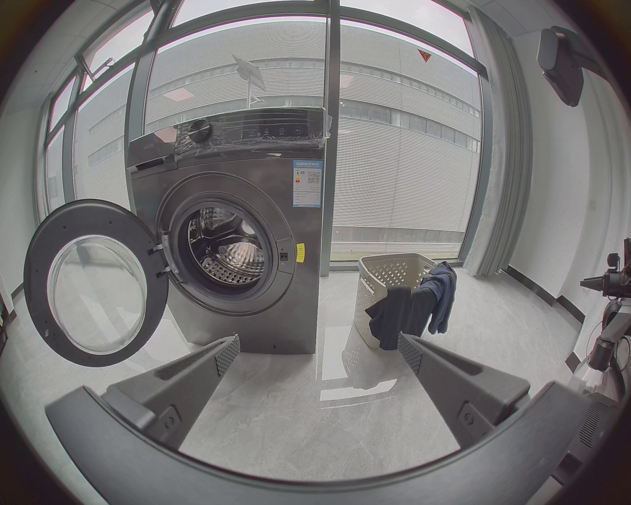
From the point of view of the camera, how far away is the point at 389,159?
1.07 meters

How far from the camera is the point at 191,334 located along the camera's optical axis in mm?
589

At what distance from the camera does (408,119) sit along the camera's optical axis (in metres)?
0.95

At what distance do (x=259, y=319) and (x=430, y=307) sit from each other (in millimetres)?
640

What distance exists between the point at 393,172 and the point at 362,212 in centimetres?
37.9

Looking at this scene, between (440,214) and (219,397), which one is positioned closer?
(219,397)

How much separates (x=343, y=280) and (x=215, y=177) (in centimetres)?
103.1

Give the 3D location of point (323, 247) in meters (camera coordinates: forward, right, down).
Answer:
(1.146, 0.060, -0.033)

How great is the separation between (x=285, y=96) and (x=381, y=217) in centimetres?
108.9

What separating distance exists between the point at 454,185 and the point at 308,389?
1774 mm

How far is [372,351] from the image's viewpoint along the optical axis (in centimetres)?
66.5

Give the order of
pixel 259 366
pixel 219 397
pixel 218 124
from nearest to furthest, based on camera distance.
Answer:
pixel 218 124
pixel 219 397
pixel 259 366

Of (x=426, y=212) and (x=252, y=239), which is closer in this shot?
(x=252, y=239)

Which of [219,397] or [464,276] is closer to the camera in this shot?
[219,397]

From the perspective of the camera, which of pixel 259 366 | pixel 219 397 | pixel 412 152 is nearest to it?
pixel 219 397

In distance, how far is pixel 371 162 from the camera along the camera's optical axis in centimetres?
108.1

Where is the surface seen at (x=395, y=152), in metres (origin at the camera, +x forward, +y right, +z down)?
(1.053, 0.578, -0.721)

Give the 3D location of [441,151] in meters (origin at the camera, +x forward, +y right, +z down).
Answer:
(1.052, 1.015, -0.807)

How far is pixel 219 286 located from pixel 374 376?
26.59 inches

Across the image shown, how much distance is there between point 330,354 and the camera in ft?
2.17

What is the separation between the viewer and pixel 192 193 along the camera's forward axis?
1.230 feet

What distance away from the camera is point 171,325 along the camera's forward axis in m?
0.69

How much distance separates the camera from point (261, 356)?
629 millimetres
